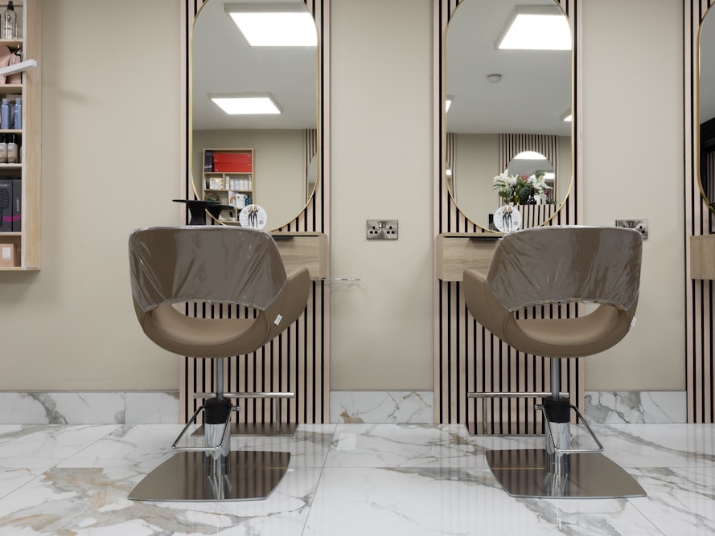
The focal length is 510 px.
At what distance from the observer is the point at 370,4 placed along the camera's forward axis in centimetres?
285

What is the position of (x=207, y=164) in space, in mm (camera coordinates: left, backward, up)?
(826, -2838, 570)

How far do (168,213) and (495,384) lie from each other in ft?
6.68

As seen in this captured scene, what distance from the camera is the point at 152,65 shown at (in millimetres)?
2887

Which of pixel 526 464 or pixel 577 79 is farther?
pixel 577 79

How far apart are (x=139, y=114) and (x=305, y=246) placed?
125 centimetres

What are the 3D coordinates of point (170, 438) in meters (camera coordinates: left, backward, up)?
(0.93, -2.58, -0.85)

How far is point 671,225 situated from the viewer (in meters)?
2.80

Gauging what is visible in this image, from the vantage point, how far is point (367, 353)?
284cm

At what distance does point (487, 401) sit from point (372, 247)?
41.3 inches

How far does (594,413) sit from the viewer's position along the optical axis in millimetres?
2781

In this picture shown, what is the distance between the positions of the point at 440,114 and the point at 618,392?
1813 mm

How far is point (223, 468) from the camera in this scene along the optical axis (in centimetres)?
209

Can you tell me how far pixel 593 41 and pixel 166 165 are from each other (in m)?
2.48

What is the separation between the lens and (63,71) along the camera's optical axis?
114 inches

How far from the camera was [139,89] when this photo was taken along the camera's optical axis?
9.48ft

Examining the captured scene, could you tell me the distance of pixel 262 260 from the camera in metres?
1.84

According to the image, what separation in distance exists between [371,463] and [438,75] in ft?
6.69

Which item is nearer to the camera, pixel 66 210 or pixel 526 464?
pixel 526 464

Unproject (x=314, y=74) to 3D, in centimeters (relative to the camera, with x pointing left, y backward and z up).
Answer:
(23, -283, 107)
